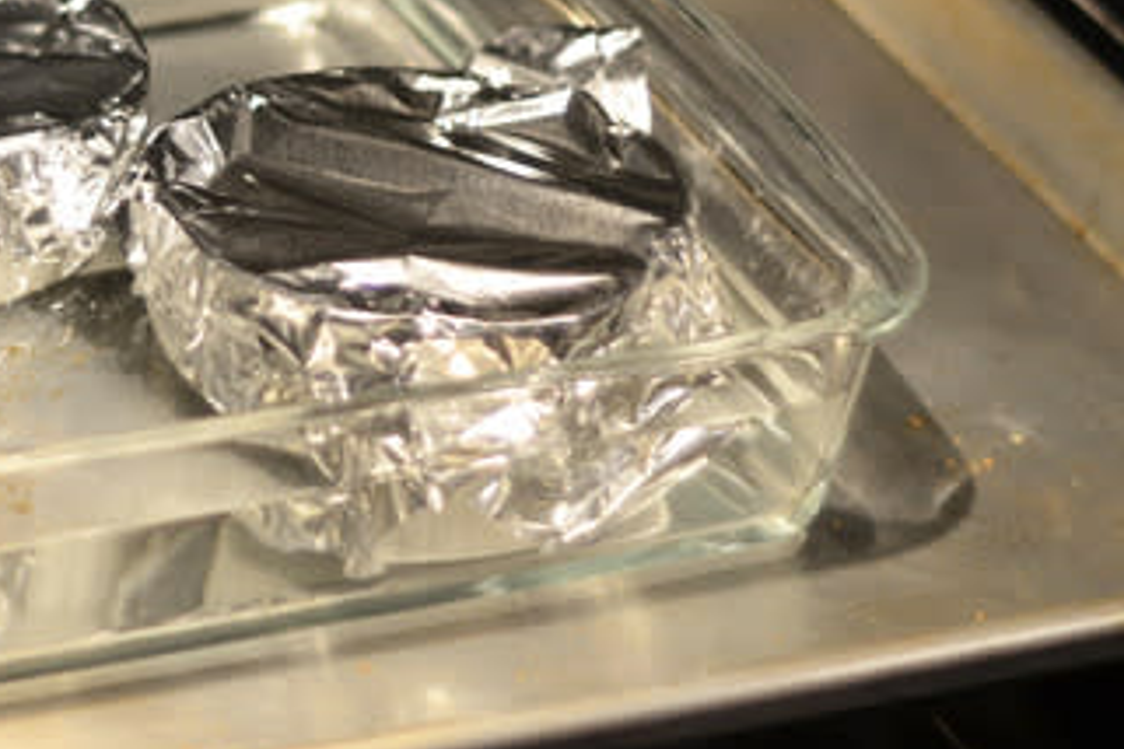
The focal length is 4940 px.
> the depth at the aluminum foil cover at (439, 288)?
873 mm
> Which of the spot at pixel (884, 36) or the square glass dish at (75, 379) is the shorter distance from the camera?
the square glass dish at (75, 379)
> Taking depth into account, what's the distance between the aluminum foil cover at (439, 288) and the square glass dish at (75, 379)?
76 mm
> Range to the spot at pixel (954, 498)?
919 mm
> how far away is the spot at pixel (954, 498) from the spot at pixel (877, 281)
46 mm
